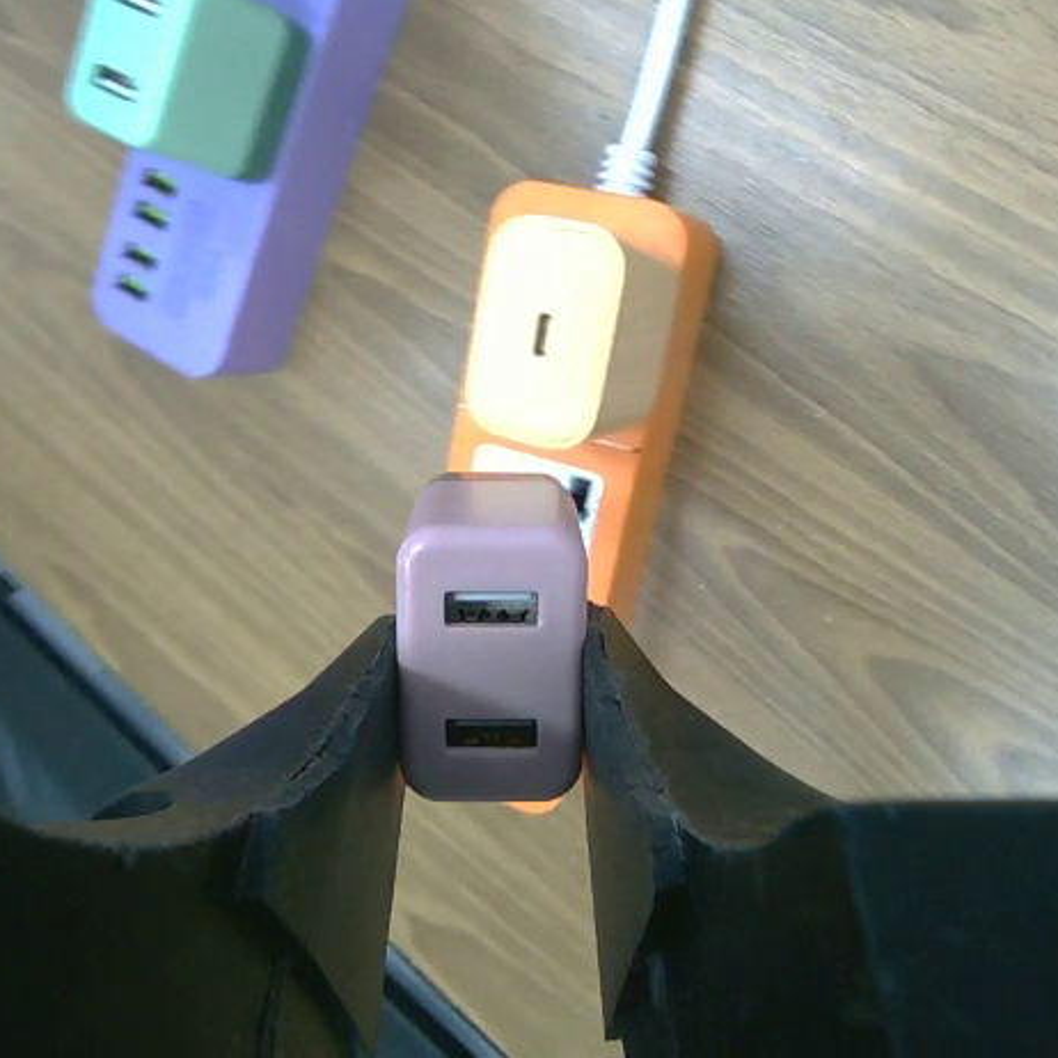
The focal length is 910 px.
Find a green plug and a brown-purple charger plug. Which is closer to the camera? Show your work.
Green plug: pixel (186, 67), depth ≈ 19.6 cm
Brown-purple charger plug: pixel (491, 555), depth ≈ 12.1 cm
Depths: 12.1 < 19.6
Answer: brown-purple charger plug
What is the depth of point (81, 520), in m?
0.335
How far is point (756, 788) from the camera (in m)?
0.076
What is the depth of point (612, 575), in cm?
22.2
